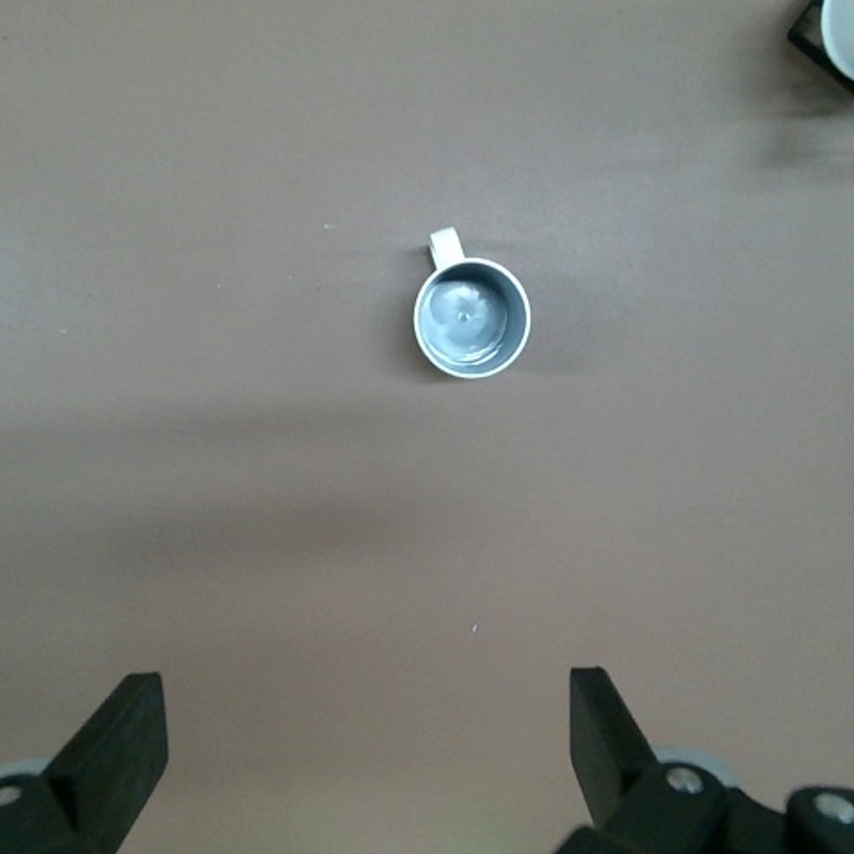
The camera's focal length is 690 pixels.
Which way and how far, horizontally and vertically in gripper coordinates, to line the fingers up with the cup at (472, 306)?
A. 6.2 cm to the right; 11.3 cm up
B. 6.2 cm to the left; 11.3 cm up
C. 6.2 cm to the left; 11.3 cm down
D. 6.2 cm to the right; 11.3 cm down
A

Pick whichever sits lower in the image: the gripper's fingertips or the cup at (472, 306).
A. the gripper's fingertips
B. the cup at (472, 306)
A

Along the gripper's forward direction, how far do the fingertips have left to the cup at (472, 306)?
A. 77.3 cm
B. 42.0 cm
B

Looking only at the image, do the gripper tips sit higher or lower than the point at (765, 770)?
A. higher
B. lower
A

